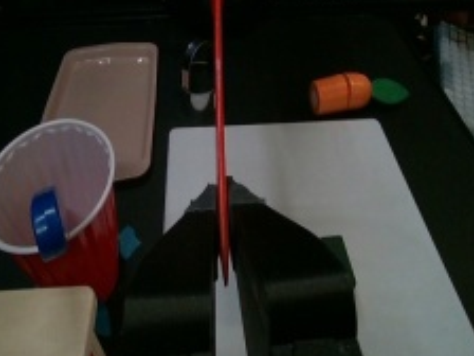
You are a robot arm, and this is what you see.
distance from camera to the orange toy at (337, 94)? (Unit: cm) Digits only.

44.0

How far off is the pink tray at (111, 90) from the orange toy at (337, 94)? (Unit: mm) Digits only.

340

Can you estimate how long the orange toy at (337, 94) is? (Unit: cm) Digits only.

8.4

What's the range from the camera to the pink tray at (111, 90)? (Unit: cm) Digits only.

51.8

